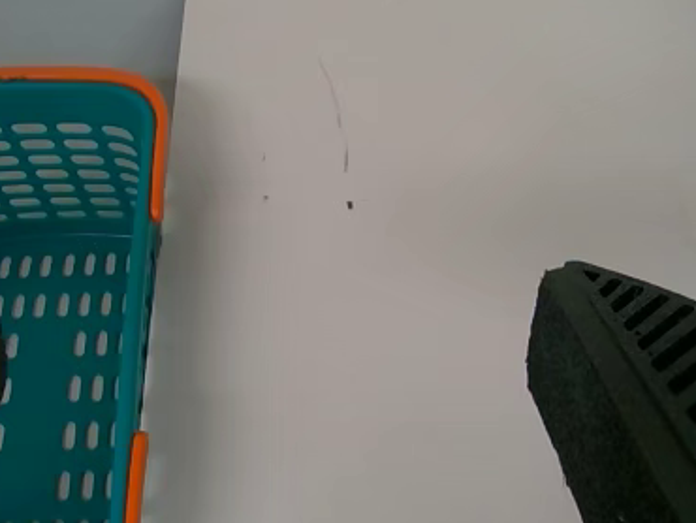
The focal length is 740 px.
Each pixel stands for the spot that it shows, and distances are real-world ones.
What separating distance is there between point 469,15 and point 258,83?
18.4 cm

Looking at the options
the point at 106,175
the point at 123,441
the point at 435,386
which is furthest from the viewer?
the point at 106,175

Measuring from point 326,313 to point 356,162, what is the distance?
0.118m

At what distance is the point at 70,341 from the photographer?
627 mm

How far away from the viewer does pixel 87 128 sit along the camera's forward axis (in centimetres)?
55.6

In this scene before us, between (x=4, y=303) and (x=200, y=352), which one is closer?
(x=200, y=352)

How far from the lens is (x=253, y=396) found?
1.526 feet

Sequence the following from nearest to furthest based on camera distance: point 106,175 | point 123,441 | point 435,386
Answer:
point 123,441
point 435,386
point 106,175

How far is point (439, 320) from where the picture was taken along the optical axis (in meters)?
0.490

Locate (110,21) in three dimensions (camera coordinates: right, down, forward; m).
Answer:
(-0.222, -0.224, 0.664)

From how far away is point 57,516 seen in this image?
0.554 metres

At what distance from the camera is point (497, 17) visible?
1.960ft

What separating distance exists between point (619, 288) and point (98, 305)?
596 mm

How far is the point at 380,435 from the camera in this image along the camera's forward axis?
458mm

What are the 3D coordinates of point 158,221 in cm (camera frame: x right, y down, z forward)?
(-11.8, -2.5, 45.2)

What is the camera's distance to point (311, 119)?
55.1 cm

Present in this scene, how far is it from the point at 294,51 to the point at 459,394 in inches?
11.60

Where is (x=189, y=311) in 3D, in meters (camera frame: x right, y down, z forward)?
(-0.106, 0.033, 0.486)

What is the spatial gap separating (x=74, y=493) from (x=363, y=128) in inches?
14.10

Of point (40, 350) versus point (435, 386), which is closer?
point (435, 386)

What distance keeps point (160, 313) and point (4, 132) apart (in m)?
0.211

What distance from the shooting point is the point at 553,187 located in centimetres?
53.3
